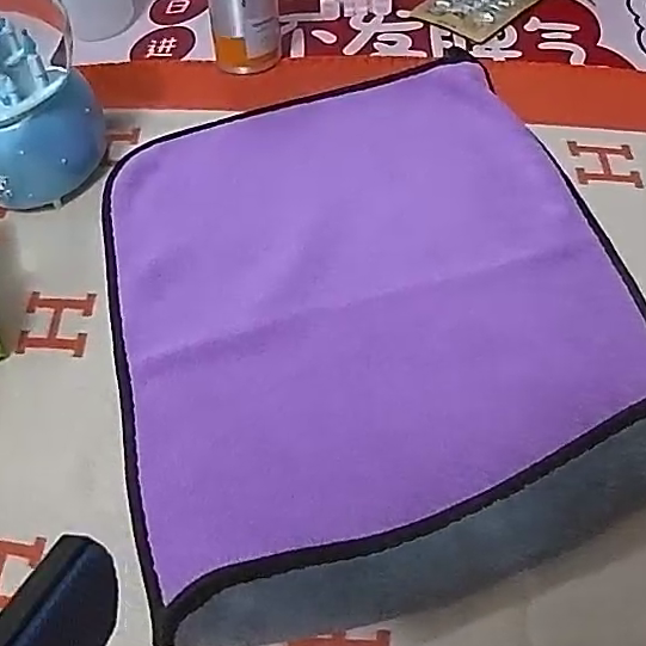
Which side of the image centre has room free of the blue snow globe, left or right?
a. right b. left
a. right
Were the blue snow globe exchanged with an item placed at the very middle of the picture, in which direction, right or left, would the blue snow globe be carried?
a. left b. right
b. right
